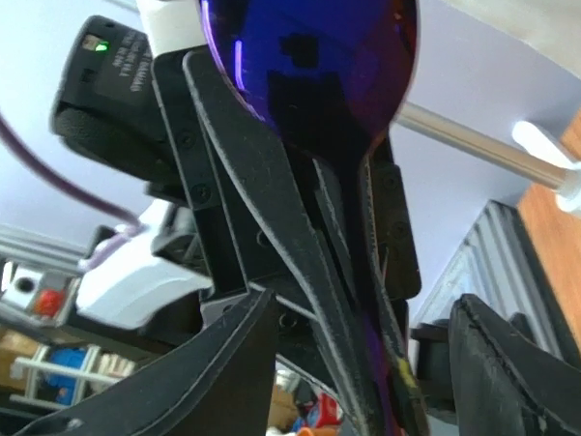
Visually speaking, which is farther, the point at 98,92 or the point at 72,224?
the point at 72,224

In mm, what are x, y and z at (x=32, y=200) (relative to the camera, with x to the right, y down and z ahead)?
(-347, -23, 892)

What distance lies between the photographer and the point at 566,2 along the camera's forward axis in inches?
15.50

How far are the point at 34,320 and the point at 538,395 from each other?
869 mm

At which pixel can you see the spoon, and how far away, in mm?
(311, 14), 119 mm

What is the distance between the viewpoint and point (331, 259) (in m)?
0.167

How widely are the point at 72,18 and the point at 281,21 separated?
2.195 feet

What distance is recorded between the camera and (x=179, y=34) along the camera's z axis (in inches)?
8.17

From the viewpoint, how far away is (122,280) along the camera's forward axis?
1.529ft

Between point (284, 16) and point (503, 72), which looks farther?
point (503, 72)

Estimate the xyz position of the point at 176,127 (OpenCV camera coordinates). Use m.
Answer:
(-0.035, -0.029, 0.202)

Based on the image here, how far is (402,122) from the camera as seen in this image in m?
0.576

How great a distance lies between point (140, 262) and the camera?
0.423 m

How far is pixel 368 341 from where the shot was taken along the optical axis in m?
0.154

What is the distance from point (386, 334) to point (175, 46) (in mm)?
117

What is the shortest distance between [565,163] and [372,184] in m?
0.538

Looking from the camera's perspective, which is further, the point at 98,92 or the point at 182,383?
the point at 98,92

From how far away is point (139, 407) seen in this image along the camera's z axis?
8.2 centimetres
